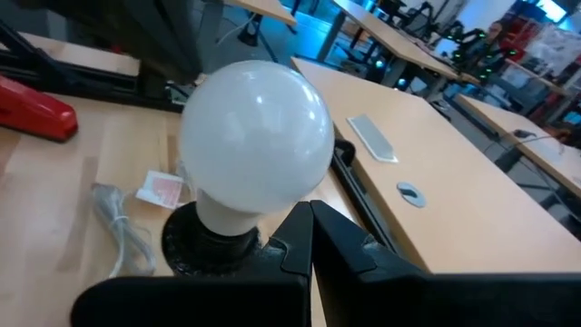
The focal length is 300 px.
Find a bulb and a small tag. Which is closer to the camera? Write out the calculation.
Bulb: pixel (257, 140), depth ~ 9.6 cm
Small tag: pixel (160, 191), depth ~ 40.6 cm
Comparison: 9.6 < 40.6
Closer to the camera: bulb
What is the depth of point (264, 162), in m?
0.098
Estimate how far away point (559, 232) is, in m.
0.886
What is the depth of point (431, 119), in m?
1.222
